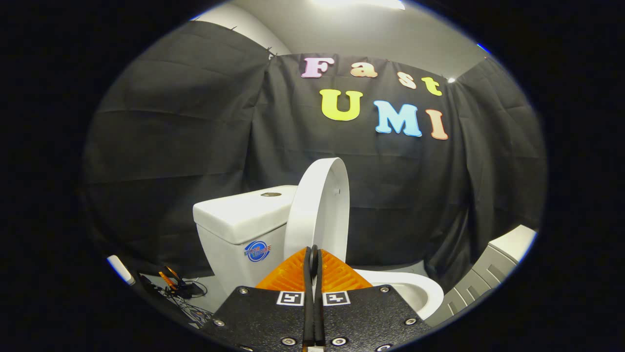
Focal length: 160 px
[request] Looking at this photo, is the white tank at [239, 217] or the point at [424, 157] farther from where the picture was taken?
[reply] The point at [424, 157].
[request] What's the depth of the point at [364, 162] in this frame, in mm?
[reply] 969 mm.
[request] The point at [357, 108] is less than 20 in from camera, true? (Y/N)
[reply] N.
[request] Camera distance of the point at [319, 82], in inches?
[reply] 39.6 in.
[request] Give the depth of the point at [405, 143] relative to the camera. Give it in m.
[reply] 0.937 m.
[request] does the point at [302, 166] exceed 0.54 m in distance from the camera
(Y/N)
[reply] Y.
